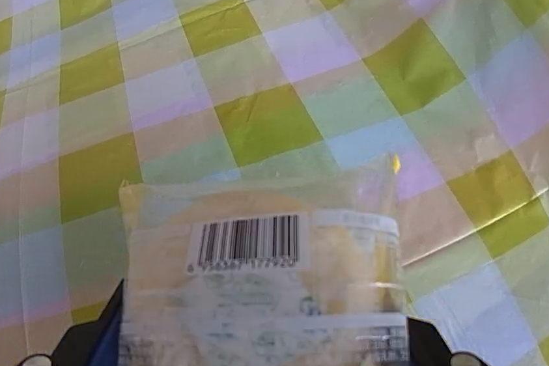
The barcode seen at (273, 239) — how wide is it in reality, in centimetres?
1.2 centimeters
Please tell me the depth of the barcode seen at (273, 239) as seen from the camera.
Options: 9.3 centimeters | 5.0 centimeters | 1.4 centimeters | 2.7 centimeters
9.3 centimeters
